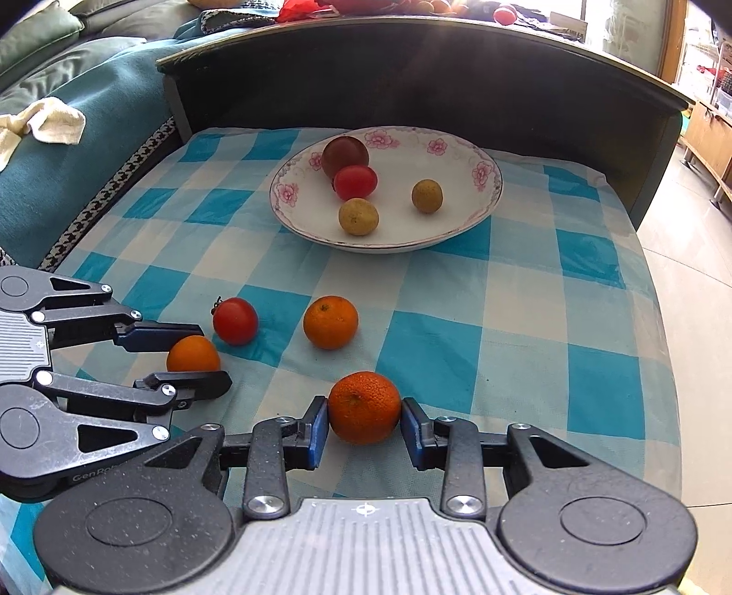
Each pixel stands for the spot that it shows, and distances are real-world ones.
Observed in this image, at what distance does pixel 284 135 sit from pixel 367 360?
1.027 feet

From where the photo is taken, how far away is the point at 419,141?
0.293 meters

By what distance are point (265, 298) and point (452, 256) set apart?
13.4cm

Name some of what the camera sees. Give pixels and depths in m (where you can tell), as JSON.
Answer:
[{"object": "white rag", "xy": [41, 123]}, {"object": "rough-skinned orange", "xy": [363, 408], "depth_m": 0.129}]

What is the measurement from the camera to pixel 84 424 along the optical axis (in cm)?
9.1

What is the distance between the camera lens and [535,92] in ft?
0.809

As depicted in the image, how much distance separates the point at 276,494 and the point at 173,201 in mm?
364

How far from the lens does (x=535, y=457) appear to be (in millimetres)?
70

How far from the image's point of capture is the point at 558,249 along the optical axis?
0.228m

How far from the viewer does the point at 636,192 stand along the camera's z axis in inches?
11.03

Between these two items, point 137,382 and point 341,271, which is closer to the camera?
point 137,382

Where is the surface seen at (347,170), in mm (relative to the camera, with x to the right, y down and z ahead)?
(-15, -121, 252)

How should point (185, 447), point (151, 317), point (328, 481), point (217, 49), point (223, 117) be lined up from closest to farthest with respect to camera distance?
point (185, 447)
point (328, 481)
point (151, 317)
point (217, 49)
point (223, 117)

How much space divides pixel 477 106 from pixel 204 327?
1.071 ft

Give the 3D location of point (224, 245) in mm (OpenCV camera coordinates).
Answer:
(-120, -65, 264)

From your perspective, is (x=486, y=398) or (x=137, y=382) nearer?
(x=137, y=382)

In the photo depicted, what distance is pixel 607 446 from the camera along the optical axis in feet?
0.468

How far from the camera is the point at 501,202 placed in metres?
0.264
